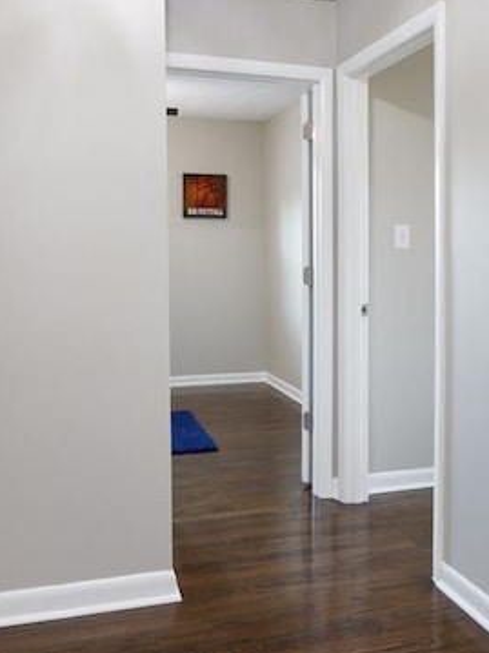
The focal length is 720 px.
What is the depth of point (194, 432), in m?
4.605
